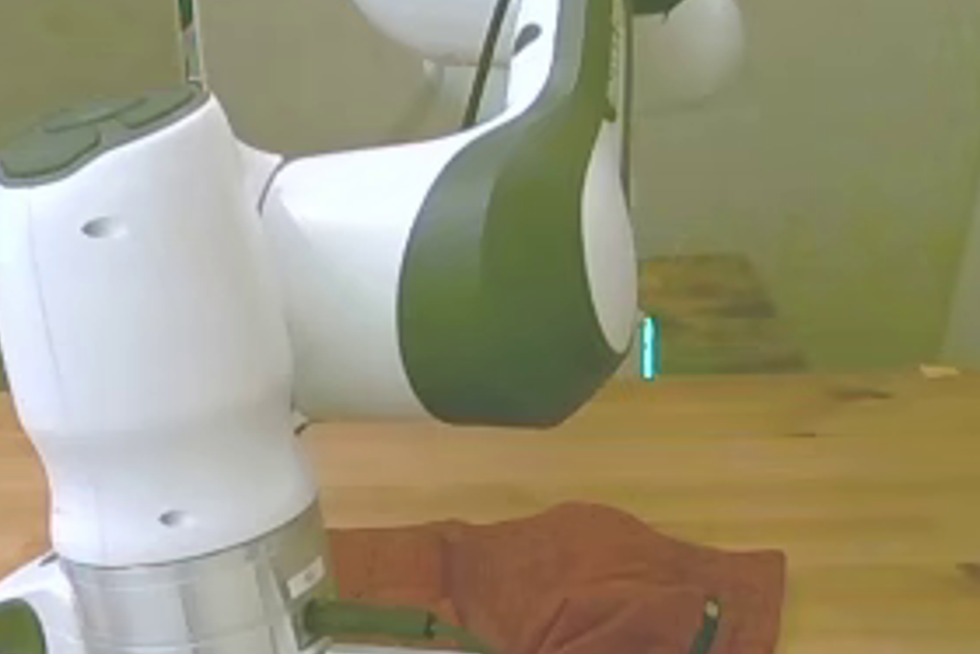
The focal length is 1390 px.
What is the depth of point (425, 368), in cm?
44.4
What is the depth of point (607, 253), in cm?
43.6
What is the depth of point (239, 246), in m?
0.41
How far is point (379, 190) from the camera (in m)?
0.45
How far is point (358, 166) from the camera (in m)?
0.46
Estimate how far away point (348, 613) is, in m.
0.43
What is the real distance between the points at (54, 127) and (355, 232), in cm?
9.8
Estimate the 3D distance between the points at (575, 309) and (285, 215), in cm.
10.3
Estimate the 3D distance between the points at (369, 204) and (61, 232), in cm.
10.6
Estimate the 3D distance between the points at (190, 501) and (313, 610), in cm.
5.7
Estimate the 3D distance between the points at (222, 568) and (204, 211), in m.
0.10
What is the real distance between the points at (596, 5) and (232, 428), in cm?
22.4
